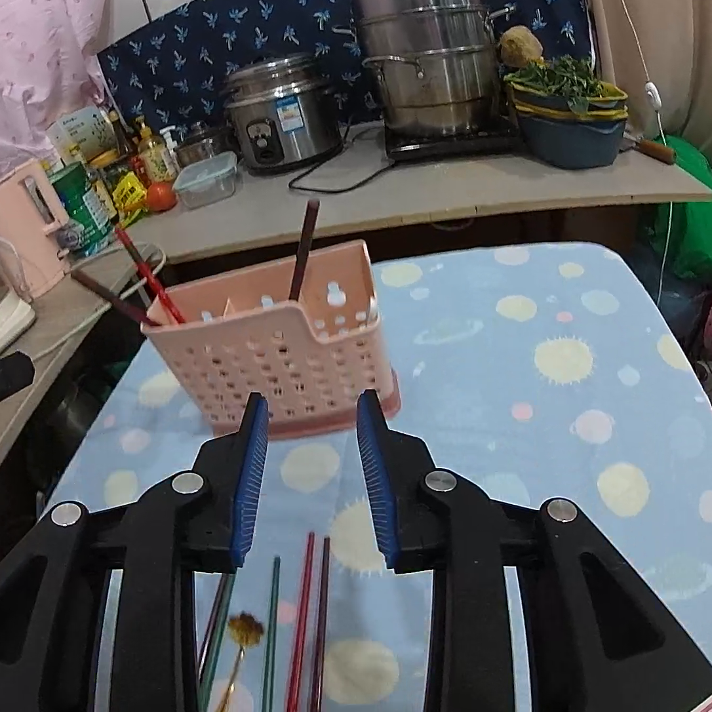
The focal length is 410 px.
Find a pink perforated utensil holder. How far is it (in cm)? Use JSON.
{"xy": [276, 357], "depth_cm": 31.0}
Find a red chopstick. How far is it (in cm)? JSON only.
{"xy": [152, 278], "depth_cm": 34.7}
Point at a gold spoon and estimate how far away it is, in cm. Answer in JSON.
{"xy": [244, 632], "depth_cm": 21.8}
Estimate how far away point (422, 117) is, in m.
0.71
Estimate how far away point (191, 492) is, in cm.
7.4
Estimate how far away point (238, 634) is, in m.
0.22
